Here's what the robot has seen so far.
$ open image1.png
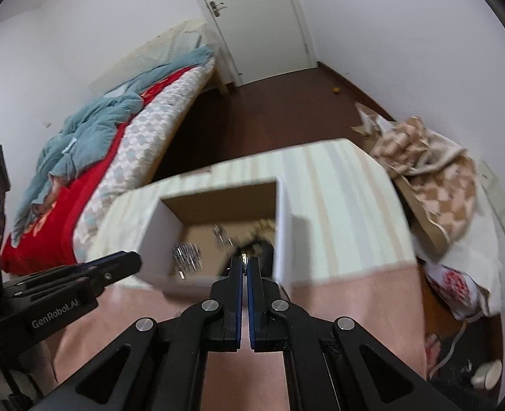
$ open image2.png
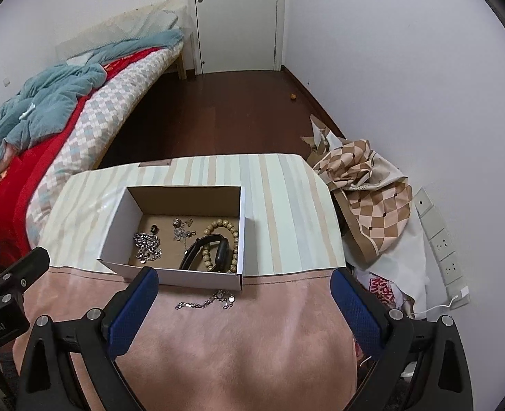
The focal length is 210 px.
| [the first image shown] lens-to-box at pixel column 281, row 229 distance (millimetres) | 186 |
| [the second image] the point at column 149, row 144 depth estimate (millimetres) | 1149 |
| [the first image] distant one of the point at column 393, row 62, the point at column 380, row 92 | point at column 380, row 92 |
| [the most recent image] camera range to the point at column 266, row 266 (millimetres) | 280 |
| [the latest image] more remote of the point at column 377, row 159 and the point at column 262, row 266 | point at column 377, row 159 |
